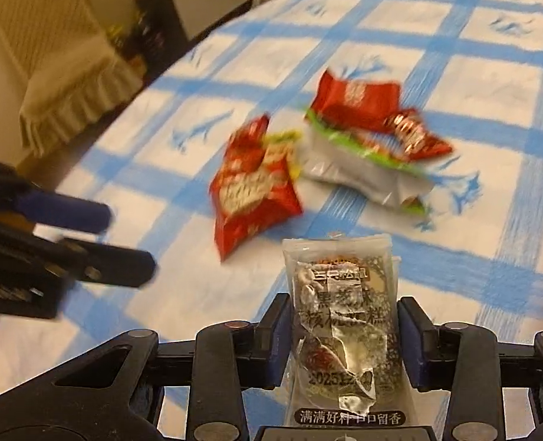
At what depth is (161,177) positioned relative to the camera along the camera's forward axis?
358mm

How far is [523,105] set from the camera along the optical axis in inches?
11.52

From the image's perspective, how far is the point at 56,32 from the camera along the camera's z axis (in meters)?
1.697

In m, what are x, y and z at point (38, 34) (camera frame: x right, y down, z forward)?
(-1.084, -0.801, 1.664)

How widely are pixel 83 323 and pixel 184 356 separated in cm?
22.7

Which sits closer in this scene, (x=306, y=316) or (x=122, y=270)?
(x=306, y=316)

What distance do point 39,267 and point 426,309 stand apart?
0.184m

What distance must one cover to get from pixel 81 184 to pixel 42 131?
1.436 m

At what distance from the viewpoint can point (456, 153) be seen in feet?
0.923

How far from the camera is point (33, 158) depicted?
1927 mm

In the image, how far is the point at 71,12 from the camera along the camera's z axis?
1679mm

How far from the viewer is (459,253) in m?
0.233

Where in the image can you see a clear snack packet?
[339, 312]

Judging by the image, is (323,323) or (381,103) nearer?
(323,323)

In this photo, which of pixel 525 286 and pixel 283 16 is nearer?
pixel 525 286

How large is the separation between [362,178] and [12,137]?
2088 mm

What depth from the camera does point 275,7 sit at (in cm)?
52.9

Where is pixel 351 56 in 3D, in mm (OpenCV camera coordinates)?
(73, -158, 399)
